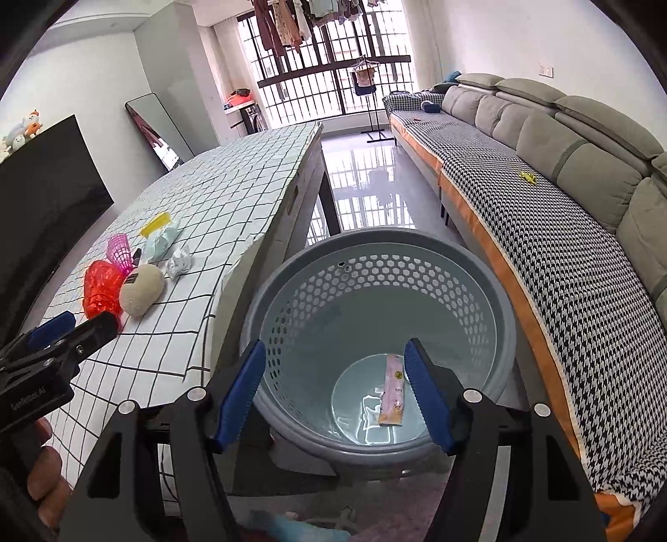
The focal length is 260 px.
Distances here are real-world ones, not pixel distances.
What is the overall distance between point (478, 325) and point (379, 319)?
0.175 metres

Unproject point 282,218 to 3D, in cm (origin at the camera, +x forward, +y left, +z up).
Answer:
(38.6, 8.3, 10.2)

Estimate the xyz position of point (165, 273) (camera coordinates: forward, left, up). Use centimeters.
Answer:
(31.4, 24.6, 1.6)

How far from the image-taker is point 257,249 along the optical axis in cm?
30.0

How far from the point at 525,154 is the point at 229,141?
259.7 centimetres

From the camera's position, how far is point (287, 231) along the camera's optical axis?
415 mm

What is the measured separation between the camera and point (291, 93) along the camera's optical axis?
9.999ft

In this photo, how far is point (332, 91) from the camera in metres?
3.040

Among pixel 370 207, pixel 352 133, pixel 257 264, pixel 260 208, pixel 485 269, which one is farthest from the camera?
pixel 352 133

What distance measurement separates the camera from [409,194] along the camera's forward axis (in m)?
1.806

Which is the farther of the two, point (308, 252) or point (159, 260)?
point (159, 260)

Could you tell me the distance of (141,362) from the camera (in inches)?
8.19

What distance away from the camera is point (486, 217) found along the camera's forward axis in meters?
0.750

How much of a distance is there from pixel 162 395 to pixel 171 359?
39 millimetres

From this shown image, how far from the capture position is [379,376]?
1.415 ft

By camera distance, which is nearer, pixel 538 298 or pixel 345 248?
pixel 345 248

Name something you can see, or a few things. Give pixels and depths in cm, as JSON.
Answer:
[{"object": "pink wrapper", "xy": [394, 390], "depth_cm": 40.3}, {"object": "grey perforated basket", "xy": [375, 267], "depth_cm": 34.6}]

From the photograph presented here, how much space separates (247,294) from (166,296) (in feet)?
0.386
